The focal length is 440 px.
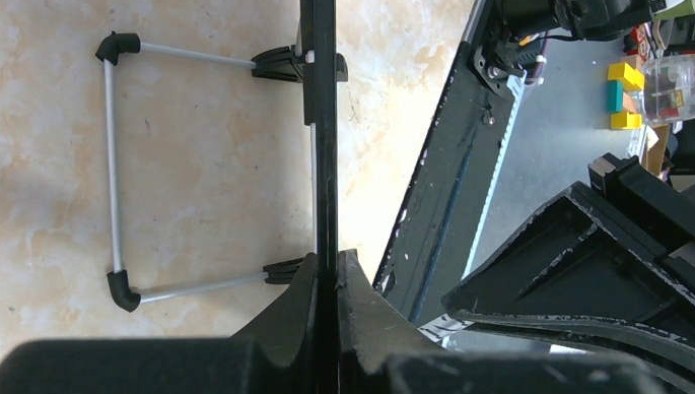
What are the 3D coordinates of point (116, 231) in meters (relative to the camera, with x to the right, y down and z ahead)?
(-0.134, 0.020, 0.247)

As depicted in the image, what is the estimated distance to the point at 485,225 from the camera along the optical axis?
0.510 meters

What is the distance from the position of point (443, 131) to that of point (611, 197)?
272 mm

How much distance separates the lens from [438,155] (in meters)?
0.450

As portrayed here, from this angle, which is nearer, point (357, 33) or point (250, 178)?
point (250, 178)

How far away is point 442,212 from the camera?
455mm

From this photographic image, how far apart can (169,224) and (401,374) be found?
26.3cm

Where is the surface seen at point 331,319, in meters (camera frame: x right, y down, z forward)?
(-0.004, 0.026, 0.093)

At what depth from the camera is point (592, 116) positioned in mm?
710

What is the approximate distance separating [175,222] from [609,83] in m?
0.767

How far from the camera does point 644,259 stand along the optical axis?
0.169 meters

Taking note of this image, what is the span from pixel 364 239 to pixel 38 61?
0.263 m

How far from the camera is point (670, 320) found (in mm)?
165

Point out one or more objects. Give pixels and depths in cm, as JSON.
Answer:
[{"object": "thin dark strip", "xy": [324, 115], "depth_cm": 11.2}]

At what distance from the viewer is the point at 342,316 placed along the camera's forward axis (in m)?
0.091

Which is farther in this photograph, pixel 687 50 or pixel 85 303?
pixel 687 50

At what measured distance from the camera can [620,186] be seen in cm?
18.2

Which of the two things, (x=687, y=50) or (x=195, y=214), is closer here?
(x=195, y=214)
